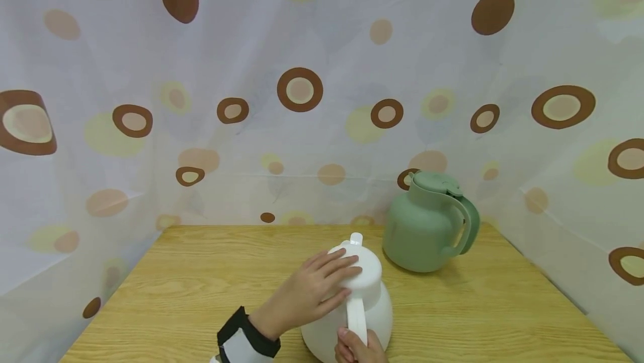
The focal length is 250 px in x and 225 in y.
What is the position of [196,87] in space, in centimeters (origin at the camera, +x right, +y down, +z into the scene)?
(-24.9, -21.9, 51.8)

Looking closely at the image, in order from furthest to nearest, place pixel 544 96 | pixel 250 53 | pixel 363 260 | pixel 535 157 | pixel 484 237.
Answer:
1. pixel 484 237
2. pixel 535 157
3. pixel 544 96
4. pixel 250 53
5. pixel 363 260

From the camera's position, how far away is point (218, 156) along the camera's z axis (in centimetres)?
63.2

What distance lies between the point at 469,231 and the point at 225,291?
1.725ft

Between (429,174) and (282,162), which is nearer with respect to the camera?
(429,174)

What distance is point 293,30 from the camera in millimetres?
476

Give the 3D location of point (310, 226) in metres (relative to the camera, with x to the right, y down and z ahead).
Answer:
(-0.017, 0.148, 0.763)

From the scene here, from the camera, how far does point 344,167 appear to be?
65.7cm

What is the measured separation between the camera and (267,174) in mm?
667

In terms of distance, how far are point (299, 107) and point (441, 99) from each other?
0.32 m

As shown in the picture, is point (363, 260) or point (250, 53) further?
point (250, 53)

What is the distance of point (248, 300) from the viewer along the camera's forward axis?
0.54 meters

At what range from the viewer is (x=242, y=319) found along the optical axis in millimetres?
322

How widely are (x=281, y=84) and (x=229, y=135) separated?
184 millimetres

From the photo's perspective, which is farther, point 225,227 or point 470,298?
point 225,227

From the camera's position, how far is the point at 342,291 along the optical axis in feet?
1.12

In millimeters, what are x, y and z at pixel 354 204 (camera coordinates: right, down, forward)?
(112, 70, 721)

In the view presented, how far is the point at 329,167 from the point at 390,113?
20.9cm

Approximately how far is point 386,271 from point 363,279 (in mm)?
277

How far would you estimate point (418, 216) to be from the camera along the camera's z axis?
54.1 centimetres

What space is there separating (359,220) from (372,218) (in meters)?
0.04

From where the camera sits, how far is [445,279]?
58.6 centimetres

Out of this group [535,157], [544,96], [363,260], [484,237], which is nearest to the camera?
[363,260]
